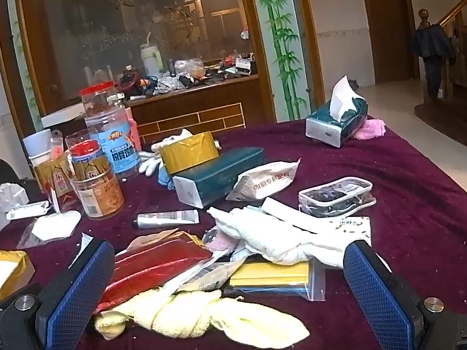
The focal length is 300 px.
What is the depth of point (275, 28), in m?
1.32
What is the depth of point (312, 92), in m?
1.39
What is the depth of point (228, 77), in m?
1.32
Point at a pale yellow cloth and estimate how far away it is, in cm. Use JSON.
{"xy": [185, 314], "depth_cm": 23.9}
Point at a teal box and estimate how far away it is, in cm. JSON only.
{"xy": [199, 185], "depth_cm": 44.3}
